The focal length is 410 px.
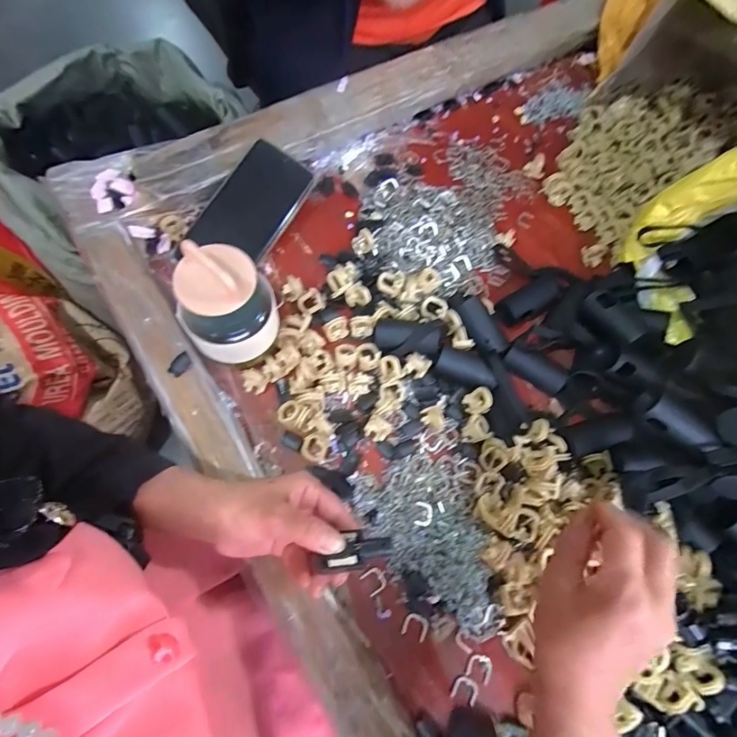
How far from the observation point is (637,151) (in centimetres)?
48.9

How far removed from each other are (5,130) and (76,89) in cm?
16.1

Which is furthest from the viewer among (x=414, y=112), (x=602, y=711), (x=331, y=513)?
(x=414, y=112)

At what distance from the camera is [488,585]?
13.53 inches

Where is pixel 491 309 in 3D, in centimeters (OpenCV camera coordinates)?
(13.2, -6.4, 44.0)

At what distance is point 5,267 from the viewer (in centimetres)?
78.1

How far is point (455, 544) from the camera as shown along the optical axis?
354mm

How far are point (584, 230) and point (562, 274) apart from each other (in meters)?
0.083

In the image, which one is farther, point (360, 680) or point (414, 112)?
point (414, 112)

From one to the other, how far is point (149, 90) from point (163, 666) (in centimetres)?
92.4

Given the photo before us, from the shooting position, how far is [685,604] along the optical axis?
31.2 centimetres

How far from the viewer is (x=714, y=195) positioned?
344 millimetres

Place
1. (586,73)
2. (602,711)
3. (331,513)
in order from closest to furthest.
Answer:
1. (602,711)
2. (331,513)
3. (586,73)

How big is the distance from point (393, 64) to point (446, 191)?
0.583ft

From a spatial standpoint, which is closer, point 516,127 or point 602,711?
point 602,711

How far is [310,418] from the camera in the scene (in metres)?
0.387

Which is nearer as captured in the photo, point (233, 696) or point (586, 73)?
point (233, 696)

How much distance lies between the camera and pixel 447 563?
1.135ft

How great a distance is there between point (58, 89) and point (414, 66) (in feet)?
2.103

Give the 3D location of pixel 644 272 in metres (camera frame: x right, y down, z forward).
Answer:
(0.272, -0.095, 0.407)

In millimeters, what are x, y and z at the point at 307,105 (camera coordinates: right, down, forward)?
(-69, -298, 468)

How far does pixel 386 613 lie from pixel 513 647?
108 millimetres

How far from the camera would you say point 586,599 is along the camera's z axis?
0.774 feet
